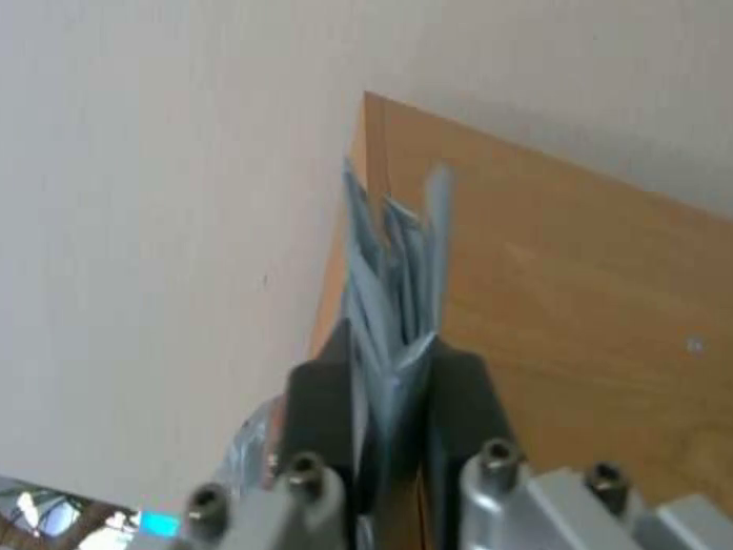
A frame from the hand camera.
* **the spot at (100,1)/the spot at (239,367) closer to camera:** The spot at (100,1).
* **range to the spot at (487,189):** 28.0 cm.
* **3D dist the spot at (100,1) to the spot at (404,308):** 35.8 cm.
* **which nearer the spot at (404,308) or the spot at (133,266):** The spot at (404,308).
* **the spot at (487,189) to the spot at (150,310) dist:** 33.5 cm.
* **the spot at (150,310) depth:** 47.3 cm.
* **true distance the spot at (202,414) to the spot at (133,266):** 14.0 cm.
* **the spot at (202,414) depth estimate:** 52.3 cm.
